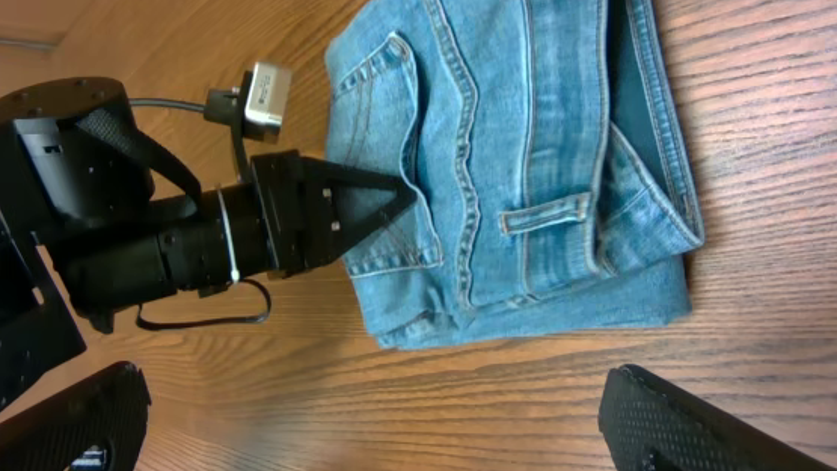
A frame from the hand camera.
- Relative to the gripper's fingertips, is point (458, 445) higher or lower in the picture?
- Point (458, 445) is lower in the picture.
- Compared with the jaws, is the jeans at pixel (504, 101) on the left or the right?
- Right, I think.
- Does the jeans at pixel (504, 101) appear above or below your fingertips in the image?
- In the image, the jeans at pixel (504, 101) is above the fingertips.
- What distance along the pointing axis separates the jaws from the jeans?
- About 18.8 cm along the axis.
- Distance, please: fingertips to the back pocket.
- I estimate 25.2 cm.
